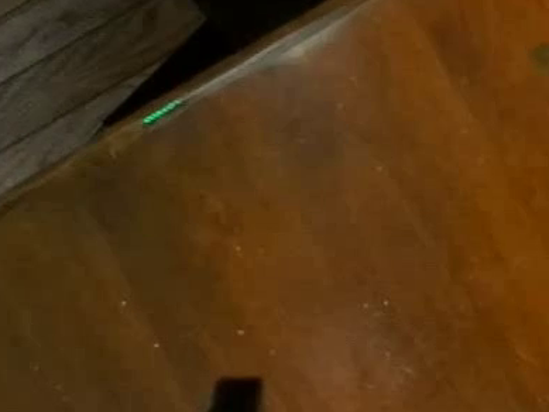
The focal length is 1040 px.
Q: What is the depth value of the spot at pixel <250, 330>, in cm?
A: 25.3 centimetres
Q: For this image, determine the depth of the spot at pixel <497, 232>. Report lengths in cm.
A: 24.4 centimetres
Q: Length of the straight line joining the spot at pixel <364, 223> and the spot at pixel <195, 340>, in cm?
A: 5.1 centimetres
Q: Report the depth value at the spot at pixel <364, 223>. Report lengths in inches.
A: 9.8 inches
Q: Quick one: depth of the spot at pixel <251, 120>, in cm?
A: 25.4 centimetres
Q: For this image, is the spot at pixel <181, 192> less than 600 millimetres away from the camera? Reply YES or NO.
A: YES
